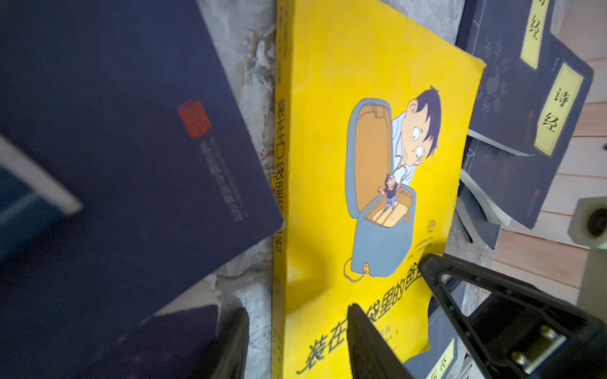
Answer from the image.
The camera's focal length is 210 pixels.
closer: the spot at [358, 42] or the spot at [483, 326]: The spot at [358, 42].
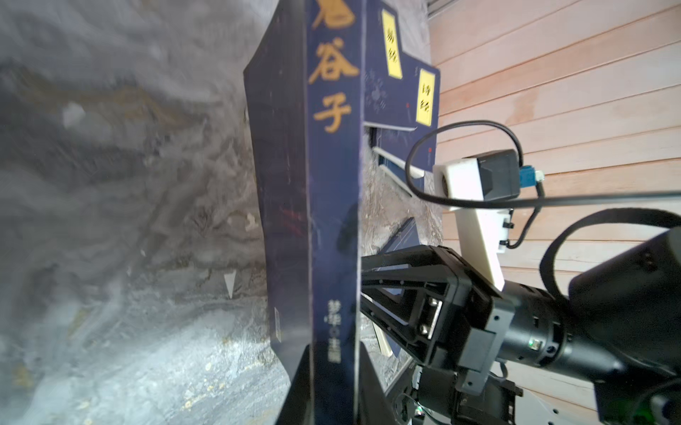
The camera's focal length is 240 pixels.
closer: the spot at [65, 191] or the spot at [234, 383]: The spot at [65, 191].
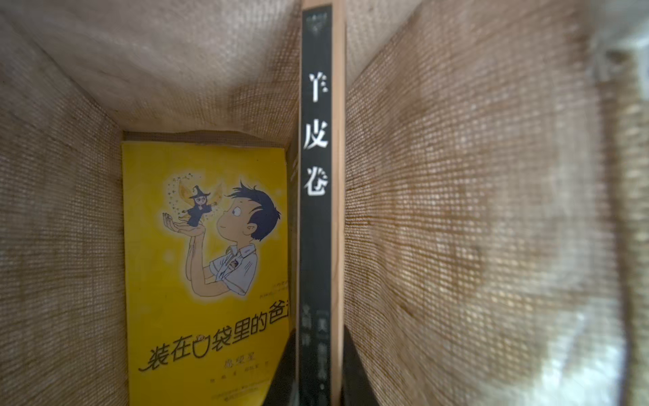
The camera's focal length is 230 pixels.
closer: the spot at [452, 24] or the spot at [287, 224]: The spot at [452, 24].
